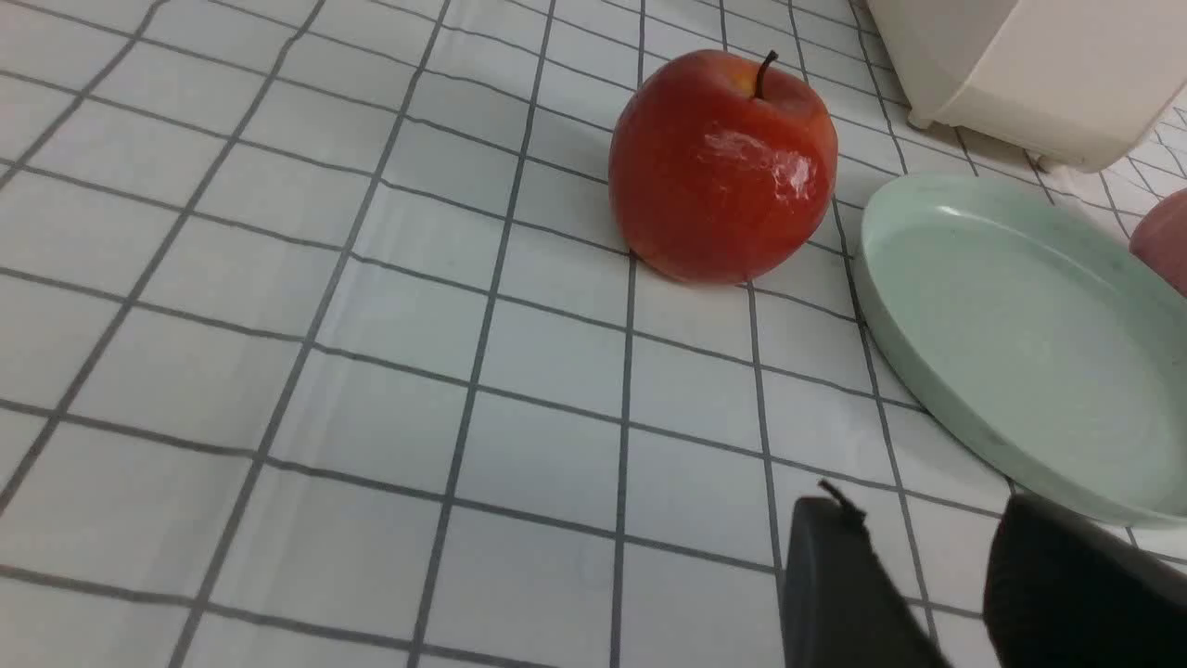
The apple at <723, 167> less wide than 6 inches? Yes.
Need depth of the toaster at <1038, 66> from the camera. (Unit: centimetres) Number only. 40.4
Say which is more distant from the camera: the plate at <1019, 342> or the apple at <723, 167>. plate
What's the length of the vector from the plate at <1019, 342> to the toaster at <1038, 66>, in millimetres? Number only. 150
